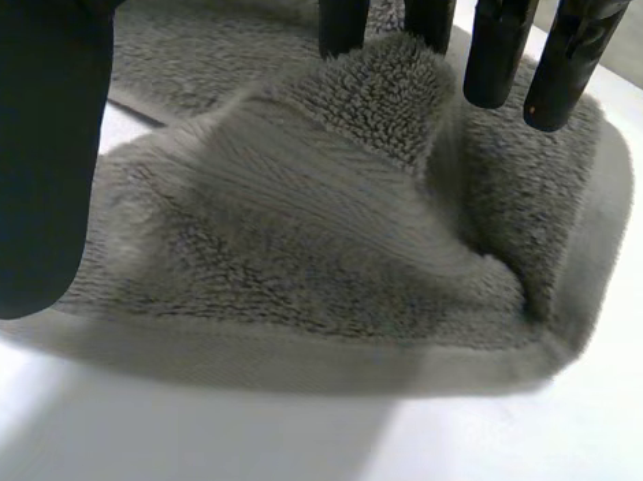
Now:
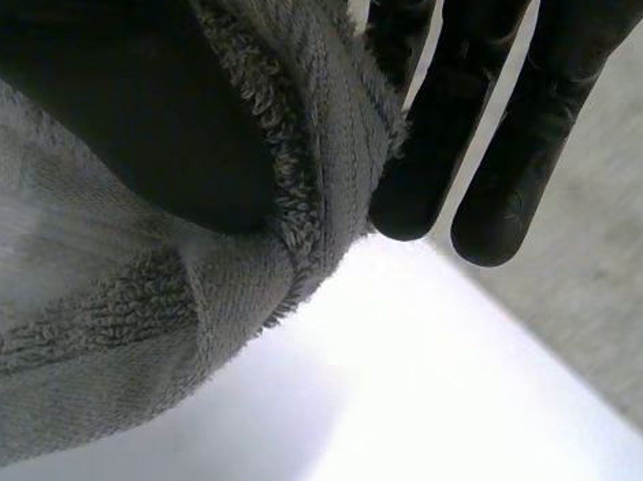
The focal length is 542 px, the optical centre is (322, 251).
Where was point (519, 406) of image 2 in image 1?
out of view
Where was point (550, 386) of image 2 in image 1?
out of view
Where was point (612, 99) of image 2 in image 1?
out of view
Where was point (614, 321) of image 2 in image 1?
out of view
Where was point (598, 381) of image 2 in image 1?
out of view
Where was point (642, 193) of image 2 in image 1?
out of view
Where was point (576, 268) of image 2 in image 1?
out of view
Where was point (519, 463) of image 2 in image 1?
out of view
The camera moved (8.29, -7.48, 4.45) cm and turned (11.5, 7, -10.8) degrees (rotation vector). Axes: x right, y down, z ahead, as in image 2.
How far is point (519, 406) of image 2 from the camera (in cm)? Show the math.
Match in image 1: out of view, so can't triangulate
Depth ~ 50.9 cm
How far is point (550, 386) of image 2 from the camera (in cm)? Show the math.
Match in image 1: out of view, so can't triangulate
Depth ~ 58.1 cm
